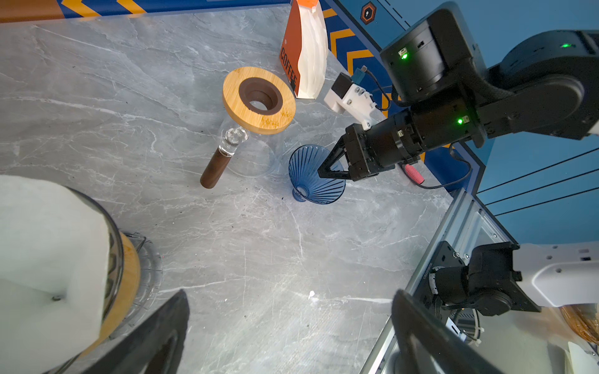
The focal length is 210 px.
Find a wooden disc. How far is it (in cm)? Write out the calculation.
Location: (250, 83)
Edge pixels: (224, 80), (291, 120)
Size in the image = √((291 − 224)² + (120 − 80)²) = 78 px
True size ≈ 9.7 cm
Distance from the camera = focal length × true size / size in the image = 210 × 9.7 / 78 = 26.1 cm
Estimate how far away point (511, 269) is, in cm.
29.9
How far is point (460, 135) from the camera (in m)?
0.221
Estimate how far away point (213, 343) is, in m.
0.259
